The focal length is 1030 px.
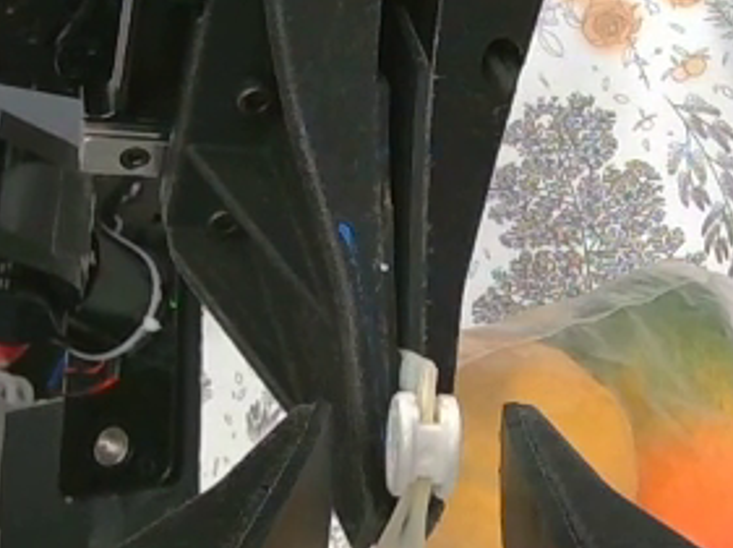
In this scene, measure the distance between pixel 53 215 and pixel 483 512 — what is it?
0.983 ft

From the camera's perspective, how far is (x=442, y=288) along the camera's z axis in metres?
0.167

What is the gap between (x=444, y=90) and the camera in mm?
166

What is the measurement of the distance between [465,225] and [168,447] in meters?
0.378

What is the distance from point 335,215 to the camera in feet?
0.525

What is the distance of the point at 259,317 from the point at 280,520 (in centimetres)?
9.8

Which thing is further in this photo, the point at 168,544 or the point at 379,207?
the point at 379,207

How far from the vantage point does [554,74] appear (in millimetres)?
512

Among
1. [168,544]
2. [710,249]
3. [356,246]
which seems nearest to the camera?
[168,544]

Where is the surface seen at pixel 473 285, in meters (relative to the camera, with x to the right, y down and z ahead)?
(0.051, 0.006, 0.487)

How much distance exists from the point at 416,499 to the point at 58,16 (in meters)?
0.182

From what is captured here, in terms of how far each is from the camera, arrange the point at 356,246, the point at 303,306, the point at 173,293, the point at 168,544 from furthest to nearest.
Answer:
the point at 173,293
the point at 303,306
the point at 356,246
the point at 168,544

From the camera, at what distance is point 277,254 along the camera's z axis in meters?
0.181

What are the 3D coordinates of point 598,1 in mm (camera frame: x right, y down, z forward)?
(118, -138, 517)

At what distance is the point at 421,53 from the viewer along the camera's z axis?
0.166m

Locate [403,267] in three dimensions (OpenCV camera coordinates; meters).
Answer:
(0.006, -0.001, 0.165)

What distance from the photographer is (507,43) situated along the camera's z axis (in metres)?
0.170

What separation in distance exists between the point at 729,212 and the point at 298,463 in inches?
14.73

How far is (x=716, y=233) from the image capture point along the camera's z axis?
44.7 centimetres

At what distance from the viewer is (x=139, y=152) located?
20.8 centimetres

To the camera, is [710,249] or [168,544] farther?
[710,249]

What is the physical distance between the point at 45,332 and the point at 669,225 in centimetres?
29.2

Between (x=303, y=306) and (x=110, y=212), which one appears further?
(x=110, y=212)
